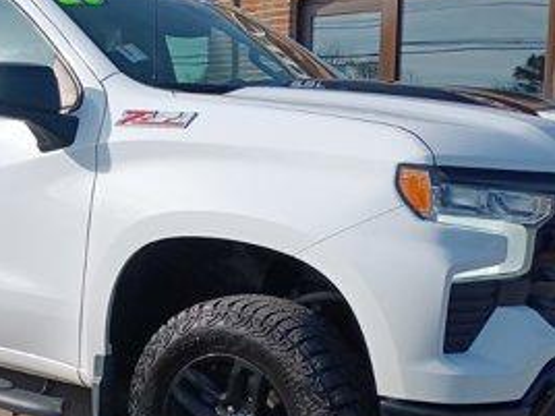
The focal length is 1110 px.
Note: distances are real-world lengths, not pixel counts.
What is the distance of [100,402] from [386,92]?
1.49 meters

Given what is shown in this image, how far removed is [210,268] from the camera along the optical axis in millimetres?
3986

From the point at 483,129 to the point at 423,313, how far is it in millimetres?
599

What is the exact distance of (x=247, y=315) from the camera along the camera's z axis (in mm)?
3507

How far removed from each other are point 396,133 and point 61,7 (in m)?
1.56

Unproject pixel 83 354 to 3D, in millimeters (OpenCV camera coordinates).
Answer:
(-685, 519, 3884)

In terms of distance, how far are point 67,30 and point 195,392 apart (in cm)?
141

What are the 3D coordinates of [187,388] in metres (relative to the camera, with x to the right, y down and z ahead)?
(-0.30, 0.61, 3.71)

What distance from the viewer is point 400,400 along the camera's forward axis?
3.23 metres

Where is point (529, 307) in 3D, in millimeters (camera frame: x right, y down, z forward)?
(722, 291, 3301)

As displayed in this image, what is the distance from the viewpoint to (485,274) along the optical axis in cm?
320

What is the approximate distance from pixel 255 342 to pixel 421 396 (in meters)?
0.55

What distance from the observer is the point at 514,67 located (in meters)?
10.4

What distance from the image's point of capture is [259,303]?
3.55 metres

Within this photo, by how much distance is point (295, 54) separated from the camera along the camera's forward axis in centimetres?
500

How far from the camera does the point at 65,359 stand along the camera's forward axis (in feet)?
12.9

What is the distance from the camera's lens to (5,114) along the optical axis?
3747 millimetres

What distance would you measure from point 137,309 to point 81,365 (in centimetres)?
29
